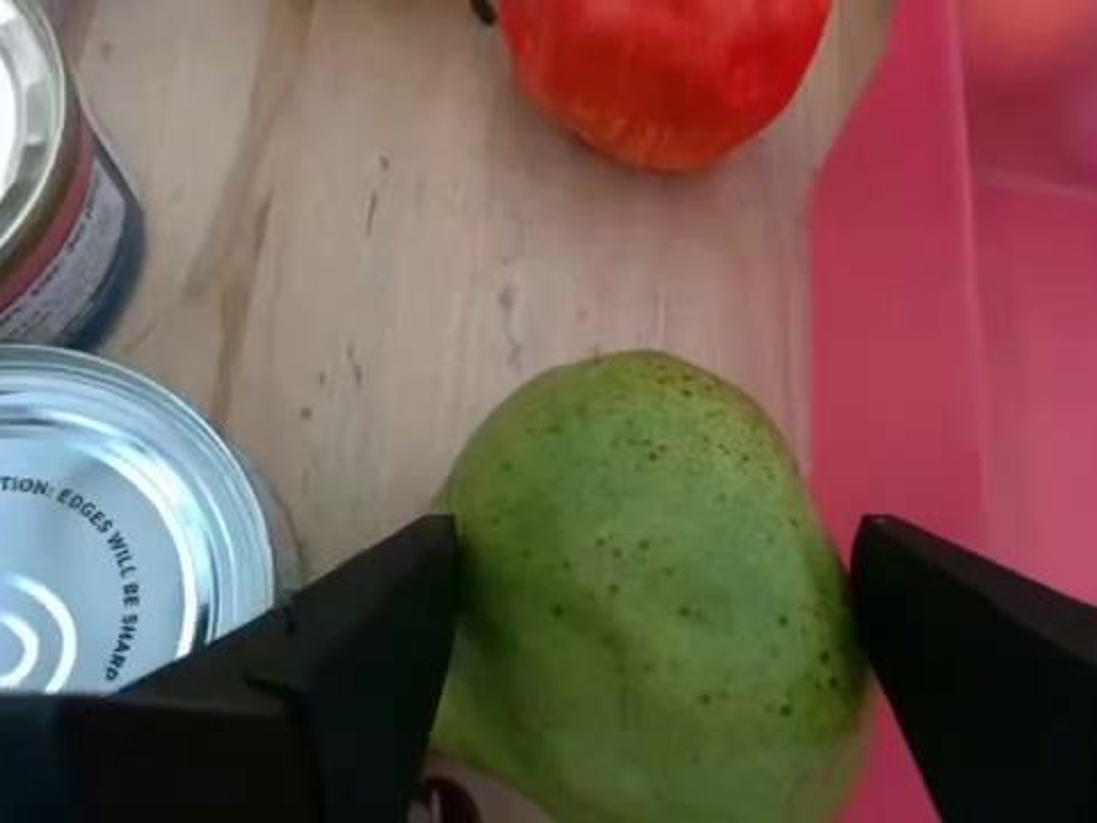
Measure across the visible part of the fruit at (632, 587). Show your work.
Actual span ~ 4.9 cm
Endpoints: (465, 587), (844, 587)
Apparent span = 844 - 465 = 379 px
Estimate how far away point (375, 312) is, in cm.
16.0
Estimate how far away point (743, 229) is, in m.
0.180
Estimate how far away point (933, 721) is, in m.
0.083
